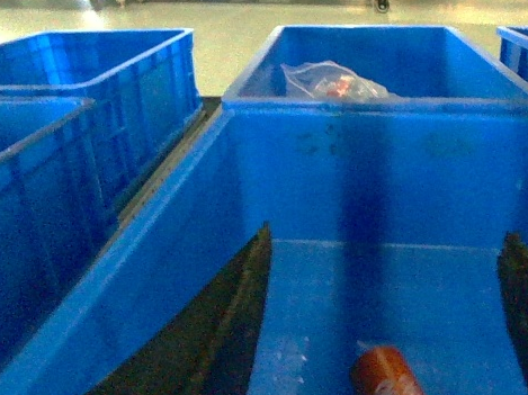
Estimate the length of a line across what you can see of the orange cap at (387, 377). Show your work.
Physical span ~ 4.7 cm
Edge pixels: (351, 377), (415, 377)
Span in pixels = 415 - 351 = 64 px
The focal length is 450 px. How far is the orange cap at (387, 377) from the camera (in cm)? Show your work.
Distance = focal length * physical span / span in pixels = 450 * 4.7 / 64 = 33.0 cm
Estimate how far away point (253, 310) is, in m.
0.09
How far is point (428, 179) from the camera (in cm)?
47.6
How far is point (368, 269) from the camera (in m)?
0.47
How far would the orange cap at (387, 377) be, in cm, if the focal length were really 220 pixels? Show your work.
Distance = focal length * physical span / span in pixels = 220 * 4.7 / 64 = 16.2 cm
